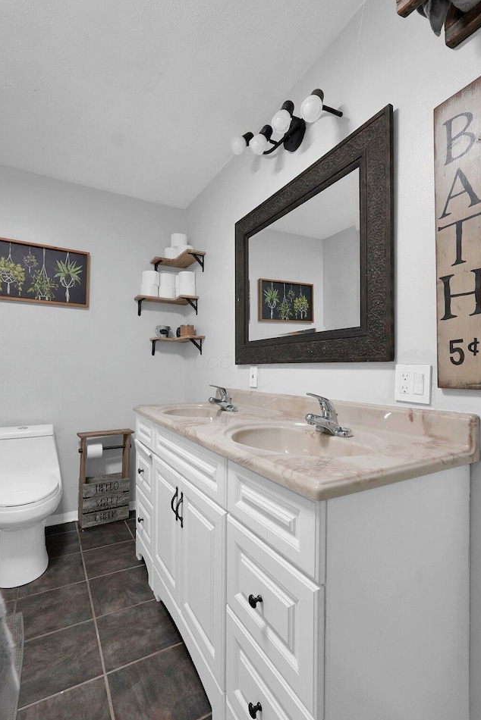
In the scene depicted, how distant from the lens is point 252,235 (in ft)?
6.45

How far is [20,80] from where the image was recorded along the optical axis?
65.2 inches

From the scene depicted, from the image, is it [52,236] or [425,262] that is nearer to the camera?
[425,262]

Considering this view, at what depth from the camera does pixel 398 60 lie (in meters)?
1.16

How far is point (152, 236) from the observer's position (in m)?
2.83

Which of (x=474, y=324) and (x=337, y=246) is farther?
(x=337, y=246)

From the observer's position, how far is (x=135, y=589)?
5.73 ft

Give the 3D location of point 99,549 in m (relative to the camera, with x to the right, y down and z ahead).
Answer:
(-0.84, 1.13, 2.11)

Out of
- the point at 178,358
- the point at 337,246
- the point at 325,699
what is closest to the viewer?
the point at 325,699

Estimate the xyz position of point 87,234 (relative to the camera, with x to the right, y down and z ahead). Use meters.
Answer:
(-1.11, -0.91, 2.58)

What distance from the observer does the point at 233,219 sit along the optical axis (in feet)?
7.14

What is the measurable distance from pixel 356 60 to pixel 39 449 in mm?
2516

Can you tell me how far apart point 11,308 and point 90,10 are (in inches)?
66.5

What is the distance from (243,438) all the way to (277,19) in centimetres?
159

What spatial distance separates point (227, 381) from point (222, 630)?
138 centimetres

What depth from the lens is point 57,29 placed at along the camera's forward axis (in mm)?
1415

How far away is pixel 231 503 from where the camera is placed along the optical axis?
38.8 inches

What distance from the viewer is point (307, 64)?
155cm

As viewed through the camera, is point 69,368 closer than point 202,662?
No

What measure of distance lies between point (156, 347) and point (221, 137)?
5.00ft

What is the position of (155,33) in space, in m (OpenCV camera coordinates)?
(-0.34, -1.30, 1.43)

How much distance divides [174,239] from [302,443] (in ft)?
6.65

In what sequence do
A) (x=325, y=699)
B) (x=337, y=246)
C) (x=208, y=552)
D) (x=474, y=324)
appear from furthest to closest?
(x=337, y=246) > (x=208, y=552) > (x=474, y=324) > (x=325, y=699)
